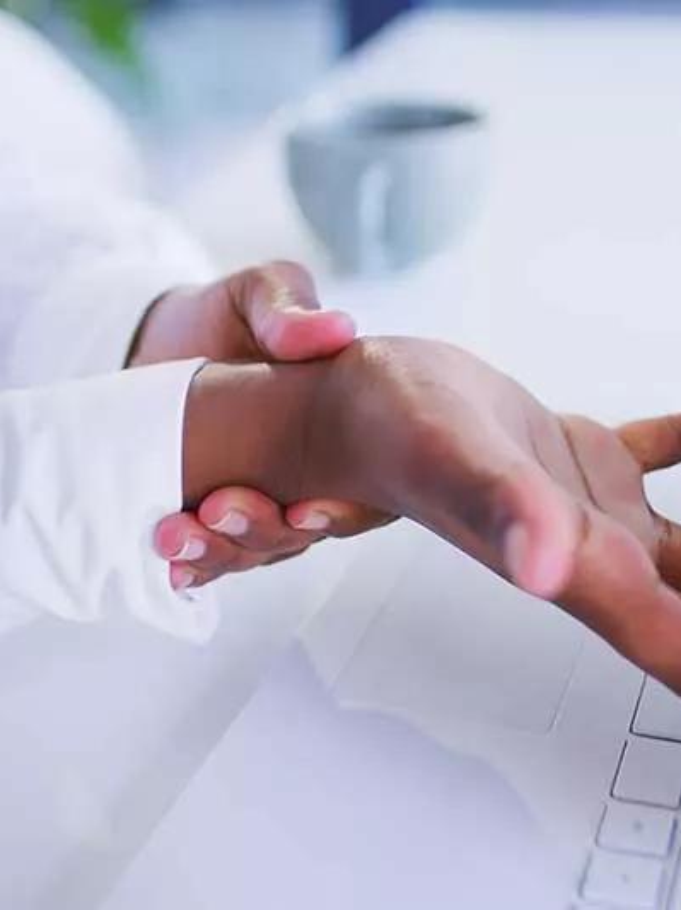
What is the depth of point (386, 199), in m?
0.83
